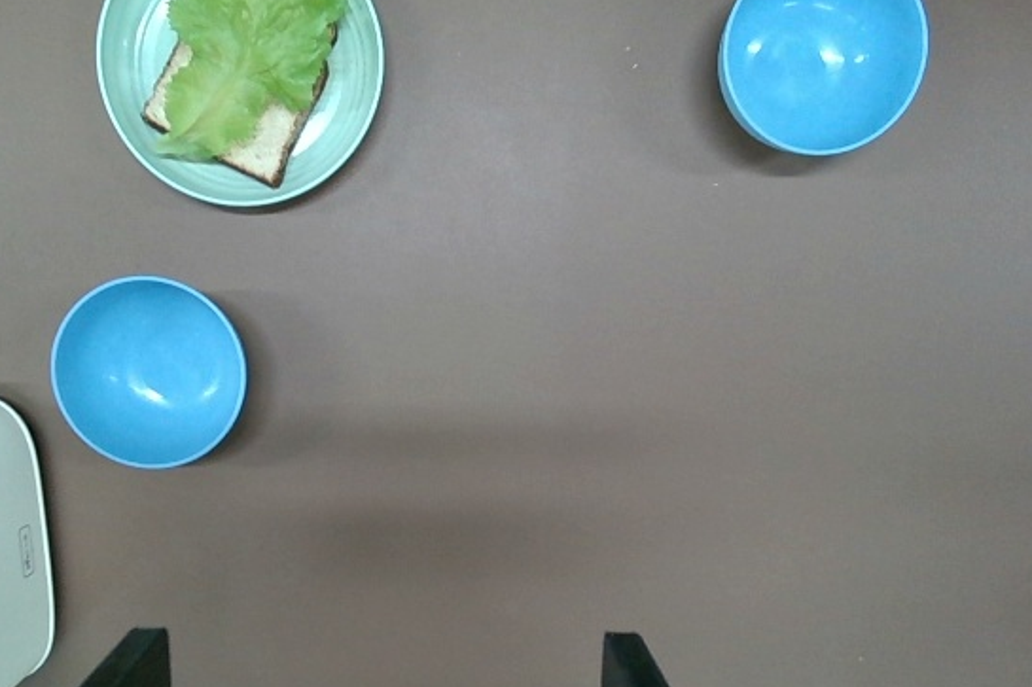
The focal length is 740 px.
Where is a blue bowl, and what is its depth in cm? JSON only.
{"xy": [146, 354], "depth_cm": 54.1}
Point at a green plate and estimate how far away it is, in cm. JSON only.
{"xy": [137, 40], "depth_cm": 51.4}
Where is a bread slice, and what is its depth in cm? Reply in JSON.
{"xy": [264, 156], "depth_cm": 51.6}
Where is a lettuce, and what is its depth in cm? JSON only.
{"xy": [260, 8], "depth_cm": 49.9}
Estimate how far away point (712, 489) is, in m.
0.569
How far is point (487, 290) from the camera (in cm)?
54.8
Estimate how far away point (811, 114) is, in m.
0.520
